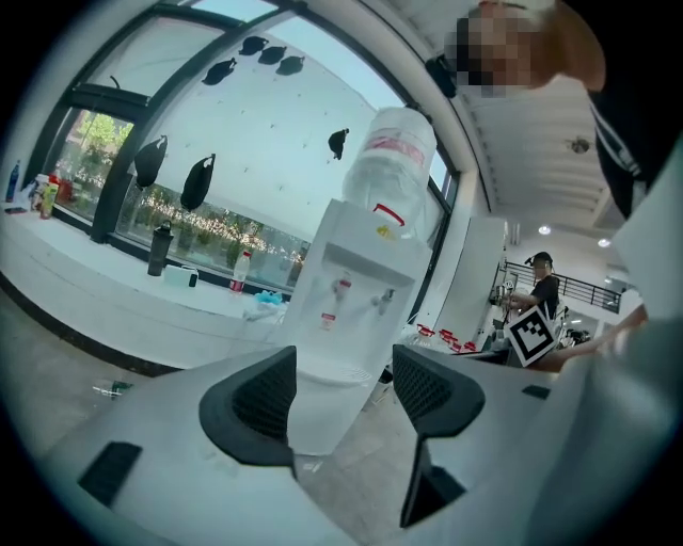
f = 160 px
distance from camera to the spot at pixel x=226, y=241? No need to be exact. -> Roughly 721 mm.
Checking: how far is the spot at pixel x=240, y=221 from my camera right now? No need to be exact. -> Roughly 737 mm.
please estimate depth for the dispenser at x=342, y=320
No need to be exact. -> Roughly 396 mm.
Depth estimate for the spot at pixel x=352, y=239, please. No need to be exact. -> Roughly 343 mm.
quick q: the spot at pixel x=367, y=331 under 200 mm from the cam? Reply YES or NO. -> NO.
Guess how far the spot at pixel x=224, y=355 is from the lens. No need to be exact. -> Roughly 508 mm.
Now determine: the spot at pixel x=234, y=330 or the spot at pixel x=448, y=145, which is farther from the camera? -> The spot at pixel x=448, y=145.
